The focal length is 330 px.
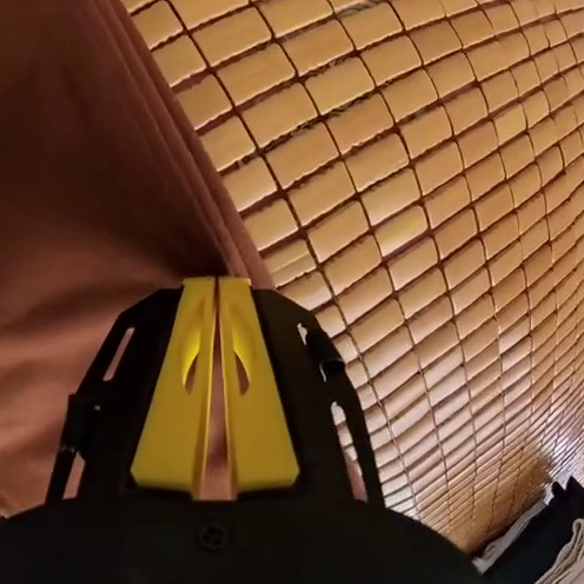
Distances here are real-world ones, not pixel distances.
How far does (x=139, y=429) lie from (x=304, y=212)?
11.7 centimetres

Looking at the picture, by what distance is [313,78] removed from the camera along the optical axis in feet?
0.432

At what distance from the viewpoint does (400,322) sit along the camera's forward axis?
0.630 ft

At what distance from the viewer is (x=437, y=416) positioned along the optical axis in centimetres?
23.5

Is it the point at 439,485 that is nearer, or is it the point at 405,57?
the point at 405,57

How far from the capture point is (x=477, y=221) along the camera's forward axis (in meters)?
0.187

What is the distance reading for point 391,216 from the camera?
16.7 cm

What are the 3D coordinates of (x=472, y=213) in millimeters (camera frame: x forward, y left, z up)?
(183, -109, 44)

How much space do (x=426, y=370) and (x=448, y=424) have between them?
7.0 cm

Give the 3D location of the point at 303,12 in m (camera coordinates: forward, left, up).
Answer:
(0.120, -0.012, 0.125)

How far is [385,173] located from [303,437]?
13.3 cm

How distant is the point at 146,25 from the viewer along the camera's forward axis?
0.334 feet

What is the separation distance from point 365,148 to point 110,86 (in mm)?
117

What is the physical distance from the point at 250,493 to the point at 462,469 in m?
0.316

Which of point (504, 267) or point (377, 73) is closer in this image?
point (377, 73)

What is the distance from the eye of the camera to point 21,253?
11.2 centimetres

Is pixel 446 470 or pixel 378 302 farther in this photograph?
pixel 446 470

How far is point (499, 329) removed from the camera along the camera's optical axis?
8.82 inches

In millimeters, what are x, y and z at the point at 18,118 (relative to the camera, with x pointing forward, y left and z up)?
(92, 108, 72)

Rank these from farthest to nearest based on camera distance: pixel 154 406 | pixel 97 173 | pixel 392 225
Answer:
1. pixel 392 225
2. pixel 97 173
3. pixel 154 406

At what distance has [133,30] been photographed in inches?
3.73

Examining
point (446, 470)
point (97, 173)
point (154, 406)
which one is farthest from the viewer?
point (446, 470)

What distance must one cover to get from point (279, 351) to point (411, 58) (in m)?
0.158
